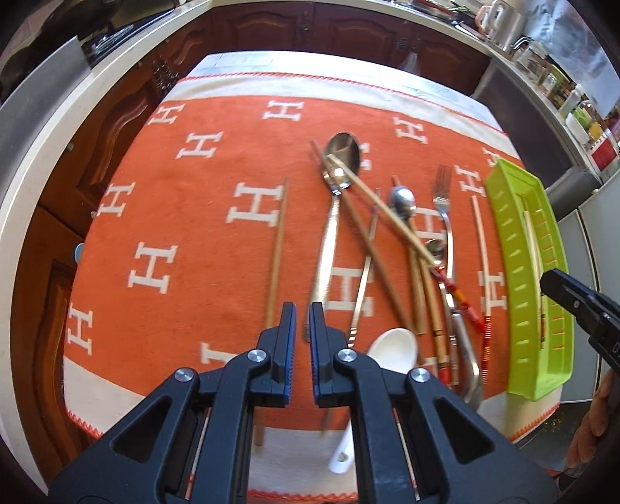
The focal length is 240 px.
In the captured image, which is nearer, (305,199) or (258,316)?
(258,316)

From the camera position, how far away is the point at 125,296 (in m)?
0.173

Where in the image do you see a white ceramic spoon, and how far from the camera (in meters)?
(391, 349), 0.168 meters

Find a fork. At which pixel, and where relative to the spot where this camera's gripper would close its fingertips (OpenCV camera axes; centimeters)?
[441, 190], offset (16.3, -9.8, 11.3)

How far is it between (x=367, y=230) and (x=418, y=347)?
116mm

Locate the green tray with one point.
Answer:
(515,271)

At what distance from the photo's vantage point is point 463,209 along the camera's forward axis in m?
0.238

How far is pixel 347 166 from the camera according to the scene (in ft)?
0.750

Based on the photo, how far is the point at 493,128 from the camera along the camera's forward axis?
0.340 m

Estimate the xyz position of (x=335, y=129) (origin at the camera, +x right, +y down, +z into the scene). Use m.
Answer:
(0.039, -0.141, 0.269)

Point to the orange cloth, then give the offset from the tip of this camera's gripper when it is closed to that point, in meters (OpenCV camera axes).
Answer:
[201, 232], offset (-0.093, -0.045, 0.073)

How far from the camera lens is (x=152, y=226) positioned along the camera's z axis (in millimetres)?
202

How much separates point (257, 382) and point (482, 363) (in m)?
0.230

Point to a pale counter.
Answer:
[46,128]

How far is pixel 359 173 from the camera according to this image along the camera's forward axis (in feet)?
0.795

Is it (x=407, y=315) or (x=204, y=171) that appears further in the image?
(x=204, y=171)

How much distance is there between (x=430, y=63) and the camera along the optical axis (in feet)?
2.188

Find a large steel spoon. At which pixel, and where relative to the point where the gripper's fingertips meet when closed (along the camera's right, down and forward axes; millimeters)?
(341,154), offset (38, -125, 99)

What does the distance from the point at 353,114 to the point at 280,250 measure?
0.218m

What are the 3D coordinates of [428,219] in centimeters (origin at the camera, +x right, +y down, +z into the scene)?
(13.1, -2.6, 22.7)

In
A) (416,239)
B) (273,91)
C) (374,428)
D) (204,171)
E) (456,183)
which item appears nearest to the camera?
(374,428)

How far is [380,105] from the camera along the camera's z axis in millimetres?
302

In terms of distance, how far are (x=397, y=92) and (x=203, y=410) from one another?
45.7cm
